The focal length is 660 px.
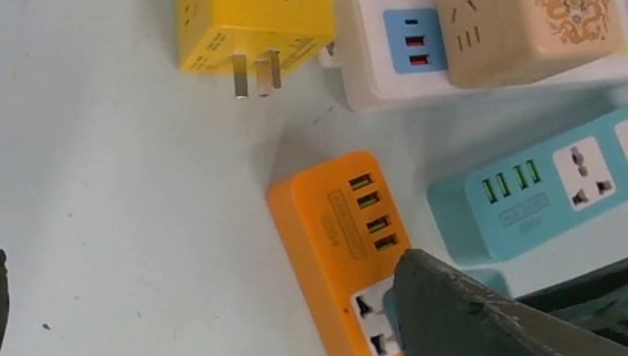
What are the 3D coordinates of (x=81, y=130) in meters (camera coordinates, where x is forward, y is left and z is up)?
(0.295, 0.108, 0.022)

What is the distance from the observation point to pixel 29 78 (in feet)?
0.946

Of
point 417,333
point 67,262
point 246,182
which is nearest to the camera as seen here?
point 417,333

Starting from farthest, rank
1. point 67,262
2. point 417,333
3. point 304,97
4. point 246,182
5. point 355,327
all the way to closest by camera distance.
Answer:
point 304,97, point 246,182, point 355,327, point 67,262, point 417,333

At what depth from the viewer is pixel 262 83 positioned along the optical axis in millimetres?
310

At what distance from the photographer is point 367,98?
34.1 cm

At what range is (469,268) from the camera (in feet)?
1.223

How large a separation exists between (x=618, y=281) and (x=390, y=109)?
155mm

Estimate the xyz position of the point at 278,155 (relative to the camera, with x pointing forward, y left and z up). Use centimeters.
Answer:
(33.7, 1.9, 1.2)

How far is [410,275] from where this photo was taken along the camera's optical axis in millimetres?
144

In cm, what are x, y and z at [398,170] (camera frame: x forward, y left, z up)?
(36.7, -4.3, 0.4)

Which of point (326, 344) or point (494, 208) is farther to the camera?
point (494, 208)

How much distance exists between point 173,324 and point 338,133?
0.433ft

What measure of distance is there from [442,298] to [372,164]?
0.200 meters

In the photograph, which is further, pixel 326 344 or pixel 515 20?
pixel 326 344

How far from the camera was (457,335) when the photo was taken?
4.61 inches

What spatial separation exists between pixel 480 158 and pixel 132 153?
7.83 inches

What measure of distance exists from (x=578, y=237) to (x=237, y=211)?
0.694 ft

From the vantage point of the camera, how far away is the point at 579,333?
101 mm

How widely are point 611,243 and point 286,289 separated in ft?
0.698

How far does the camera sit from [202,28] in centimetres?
28.2

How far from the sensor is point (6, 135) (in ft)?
0.917

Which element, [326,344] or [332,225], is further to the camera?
[326,344]
